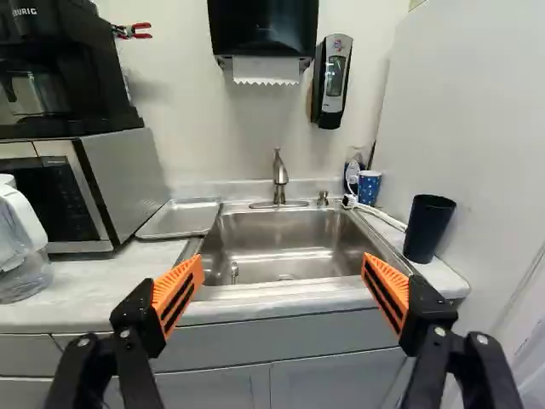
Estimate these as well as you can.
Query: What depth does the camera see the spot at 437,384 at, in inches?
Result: 3.2 inches
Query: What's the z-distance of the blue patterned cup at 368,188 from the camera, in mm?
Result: 823 millimetres
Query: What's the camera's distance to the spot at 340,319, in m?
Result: 0.471 metres
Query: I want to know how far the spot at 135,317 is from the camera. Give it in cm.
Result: 10.5 centimetres
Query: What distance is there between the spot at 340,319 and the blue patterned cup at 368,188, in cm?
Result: 53.8 centimetres
